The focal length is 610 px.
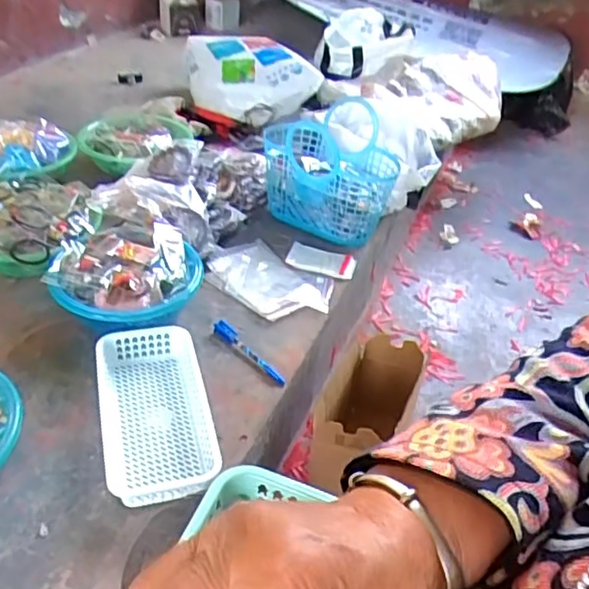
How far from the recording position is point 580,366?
31.8cm

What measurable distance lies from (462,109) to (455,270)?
0.498m

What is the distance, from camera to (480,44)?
7.573ft

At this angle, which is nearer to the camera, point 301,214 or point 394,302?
point 301,214

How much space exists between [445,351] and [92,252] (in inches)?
28.87

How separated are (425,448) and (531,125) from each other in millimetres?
2353

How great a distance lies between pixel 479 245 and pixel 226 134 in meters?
0.735

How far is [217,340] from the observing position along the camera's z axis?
3.125 ft

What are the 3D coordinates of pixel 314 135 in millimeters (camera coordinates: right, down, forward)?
(41, -329, 1269)

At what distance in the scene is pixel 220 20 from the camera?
268.2 cm

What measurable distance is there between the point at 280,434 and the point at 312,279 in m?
0.311

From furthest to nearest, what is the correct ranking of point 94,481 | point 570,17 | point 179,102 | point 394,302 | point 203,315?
point 570,17
point 179,102
point 394,302
point 203,315
point 94,481

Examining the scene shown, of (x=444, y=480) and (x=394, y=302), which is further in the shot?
(x=394, y=302)

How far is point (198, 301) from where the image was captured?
3.373 feet

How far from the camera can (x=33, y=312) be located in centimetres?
100.1

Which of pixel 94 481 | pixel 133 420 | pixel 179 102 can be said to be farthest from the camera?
pixel 179 102

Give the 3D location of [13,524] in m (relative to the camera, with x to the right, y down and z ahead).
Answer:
(-0.317, 0.259, 0.693)

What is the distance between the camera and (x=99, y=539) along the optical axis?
0.691m

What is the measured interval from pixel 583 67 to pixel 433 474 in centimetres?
275.5

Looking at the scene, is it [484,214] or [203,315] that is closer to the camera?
[203,315]

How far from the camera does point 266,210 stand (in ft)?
4.220

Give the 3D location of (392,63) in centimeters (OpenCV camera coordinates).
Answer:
(30.9, -72.6, 192.6)

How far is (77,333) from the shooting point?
0.957 metres
